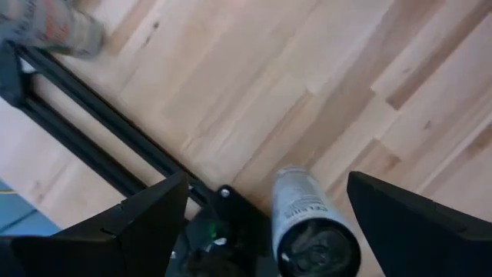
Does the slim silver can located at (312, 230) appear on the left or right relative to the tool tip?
right
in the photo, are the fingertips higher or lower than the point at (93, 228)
higher
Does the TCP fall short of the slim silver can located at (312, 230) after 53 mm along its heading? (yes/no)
no
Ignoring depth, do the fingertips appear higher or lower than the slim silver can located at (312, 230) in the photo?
higher
